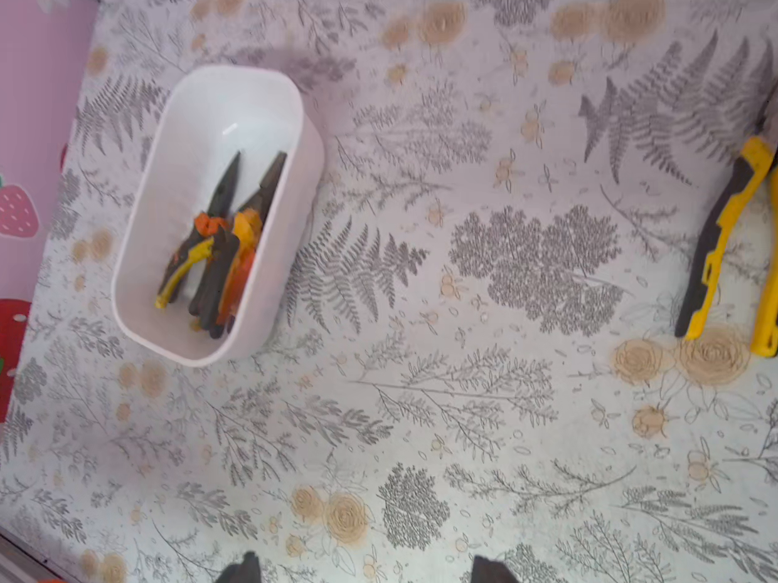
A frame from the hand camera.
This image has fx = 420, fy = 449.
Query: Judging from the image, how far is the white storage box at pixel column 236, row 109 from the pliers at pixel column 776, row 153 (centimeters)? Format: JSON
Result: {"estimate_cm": 43.4}
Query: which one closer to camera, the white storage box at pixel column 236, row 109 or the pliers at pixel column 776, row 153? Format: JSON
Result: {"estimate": "pliers"}
